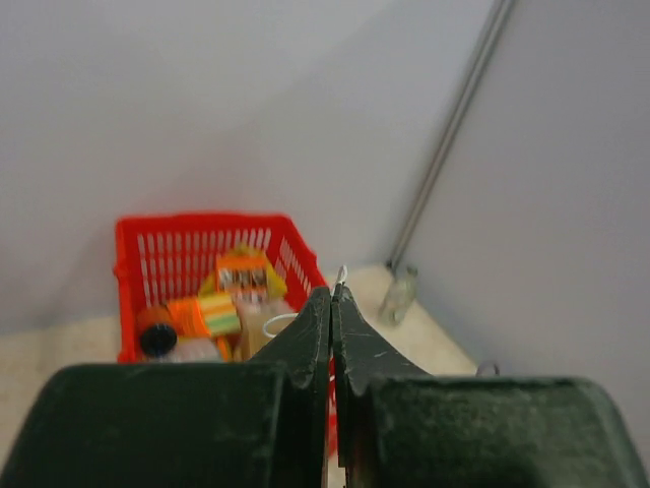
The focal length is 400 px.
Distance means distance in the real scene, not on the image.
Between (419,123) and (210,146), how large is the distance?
50.3 cm

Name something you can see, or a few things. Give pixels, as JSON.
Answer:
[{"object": "thin white cable", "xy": [341, 275]}]

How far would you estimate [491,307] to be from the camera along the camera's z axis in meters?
0.964

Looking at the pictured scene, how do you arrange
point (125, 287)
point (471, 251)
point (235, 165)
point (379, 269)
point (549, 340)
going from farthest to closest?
point (379, 269) → point (471, 251) → point (549, 340) → point (235, 165) → point (125, 287)

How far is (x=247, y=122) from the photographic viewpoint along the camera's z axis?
72.2 cm

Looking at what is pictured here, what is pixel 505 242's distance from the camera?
0.916m

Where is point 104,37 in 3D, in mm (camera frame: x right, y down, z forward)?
(-309, -283, 535)

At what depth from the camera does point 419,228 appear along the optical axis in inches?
44.47

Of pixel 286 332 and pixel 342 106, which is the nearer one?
pixel 286 332

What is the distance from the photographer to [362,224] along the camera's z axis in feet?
3.483

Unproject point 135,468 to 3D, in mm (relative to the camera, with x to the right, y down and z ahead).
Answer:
(-14, 17, 29)

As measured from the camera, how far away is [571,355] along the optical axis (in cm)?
81.8

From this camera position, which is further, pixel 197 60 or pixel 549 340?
pixel 549 340

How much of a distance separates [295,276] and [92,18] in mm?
499

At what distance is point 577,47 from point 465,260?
51.0cm

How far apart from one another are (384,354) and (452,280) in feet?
3.351

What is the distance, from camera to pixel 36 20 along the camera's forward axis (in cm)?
49.1

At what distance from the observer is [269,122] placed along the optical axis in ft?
2.444
